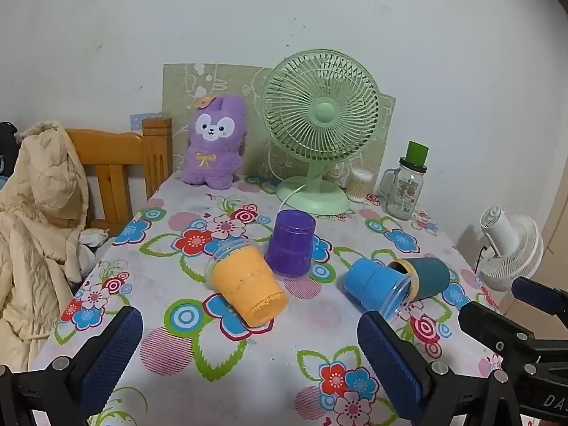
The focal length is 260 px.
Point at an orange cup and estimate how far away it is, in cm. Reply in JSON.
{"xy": [247, 286], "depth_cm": 26.8}
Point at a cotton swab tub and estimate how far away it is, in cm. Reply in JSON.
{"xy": [360, 184], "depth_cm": 59.3}
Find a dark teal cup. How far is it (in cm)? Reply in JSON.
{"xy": [426, 277], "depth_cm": 30.5}
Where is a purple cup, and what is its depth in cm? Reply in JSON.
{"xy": [290, 248], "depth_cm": 33.6}
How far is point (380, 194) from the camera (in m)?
0.674
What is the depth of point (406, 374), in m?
0.064
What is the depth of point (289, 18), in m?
0.454
